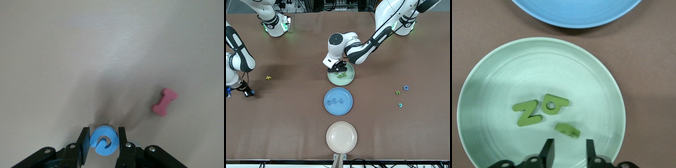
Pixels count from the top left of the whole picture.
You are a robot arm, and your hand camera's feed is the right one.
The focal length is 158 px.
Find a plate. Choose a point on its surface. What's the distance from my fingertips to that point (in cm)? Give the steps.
Where the fingertips would meet: at (569, 153), depth ≈ 16.4 cm
Plate: at (488, 75), depth ≈ 18.4 cm
Forward = object depth - fingertip depth = 18.4 - 16.4 = 2.0 cm
Right of the fingertips ≈ -9.6 cm
Down from the fingertips ≈ -8.3 cm
Total distance = sqrt(forward^2 + right^2 + down^2) = sqrt(2.0^2 + (-9.6)^2 + (-8.3)^2) = 12.8 cm
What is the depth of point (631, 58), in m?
0.20
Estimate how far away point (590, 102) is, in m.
0.20
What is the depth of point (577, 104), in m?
0.20
